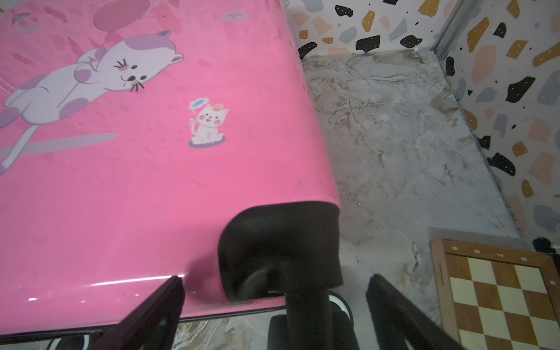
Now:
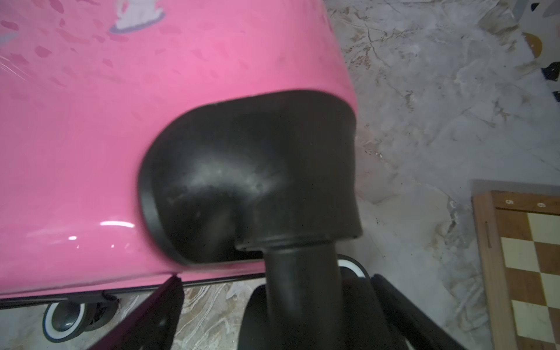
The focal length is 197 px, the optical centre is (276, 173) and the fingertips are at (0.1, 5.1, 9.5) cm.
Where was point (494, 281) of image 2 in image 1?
[447, 313]
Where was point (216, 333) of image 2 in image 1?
out of view
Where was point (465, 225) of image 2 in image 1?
[425, 266]
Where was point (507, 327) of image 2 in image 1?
out of view
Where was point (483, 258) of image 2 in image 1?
[439, 294]
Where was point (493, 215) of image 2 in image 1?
[444, 258]
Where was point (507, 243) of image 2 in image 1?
[454, 281]
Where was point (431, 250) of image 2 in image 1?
[400, 287]
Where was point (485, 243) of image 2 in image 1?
[440, 281]
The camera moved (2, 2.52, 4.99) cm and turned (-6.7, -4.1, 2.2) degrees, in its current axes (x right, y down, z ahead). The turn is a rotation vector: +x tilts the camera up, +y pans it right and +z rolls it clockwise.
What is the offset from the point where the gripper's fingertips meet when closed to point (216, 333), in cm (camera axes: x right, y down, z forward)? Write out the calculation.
Same point in image 1: out of view, so can't triangulate
Depth ≈ 23.9 cm
Right of the camera ≈ -7.2 cm
Down from the camera ≈ 18.1 cm
From the fingertips = (right, down, depth) − fingertips = (-7.2, 18.1, 23.9) − (0.1, 5.1, 9.5) = (-7.3, 13.0, 14.4) cm
Would the fingertips close on that exact spot? no
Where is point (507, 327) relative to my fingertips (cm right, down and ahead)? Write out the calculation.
Same point in image 1: out of view, so can't triangulate
Depth ≈ 17.9 cm
Right of the camera ≈ 21.1 cm
Down from the camera ≈ 13.1 cm
From the fingertips = (right, down, depth) − fingertips = (21.1, 13.1, 17.9) − (0.1, 5.1, 9.5) = (21.0, 8.0, 8.4) cm
Would the fingertips close on that exact spot? no
